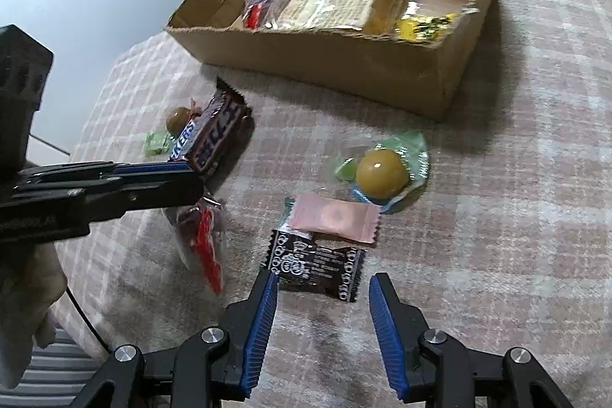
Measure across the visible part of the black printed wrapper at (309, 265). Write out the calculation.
True size: about 5.0 cm
Opposite edges: (267, 256), (358, 277)
Size in the image = sqrt((358 - 267)^2 + (277 - 256)^2) = 93 px
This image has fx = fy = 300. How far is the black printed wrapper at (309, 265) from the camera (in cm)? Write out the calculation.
Depth = focal length * true size / size in the image = 300 * 5.0 / 93 = 16.1 cm
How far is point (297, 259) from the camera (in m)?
0.154
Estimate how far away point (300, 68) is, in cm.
18.3
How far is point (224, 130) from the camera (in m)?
0.195
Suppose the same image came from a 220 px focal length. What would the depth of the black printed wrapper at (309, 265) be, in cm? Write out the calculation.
Depth = focal length * true size / size in the image = 220 * 5.0 / 93 = 11.8 cm
